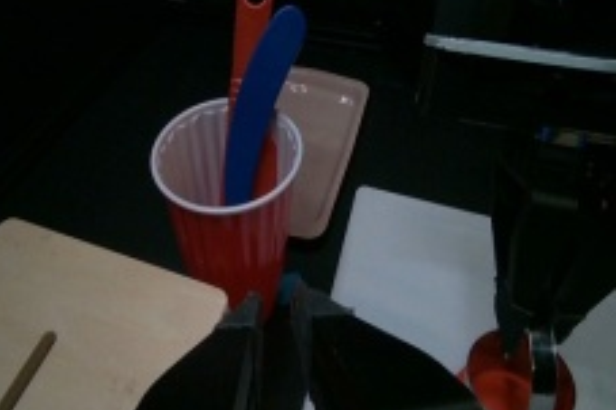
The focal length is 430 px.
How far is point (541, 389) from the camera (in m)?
0.208
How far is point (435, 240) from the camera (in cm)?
35.7
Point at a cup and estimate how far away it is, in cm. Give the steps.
Location: (237, 248)
Edge pixels: (163, 193), (289, 215)
Apparent size = √((289 − 163)² + (215 − 193)²) = 128 px
Physical size ≈ 7.7 cm
Distance = focal length × physical size ÷ apparent size = 430 × 7.7 ÷ 128 = 25.9 cm
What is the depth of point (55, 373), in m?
0.184
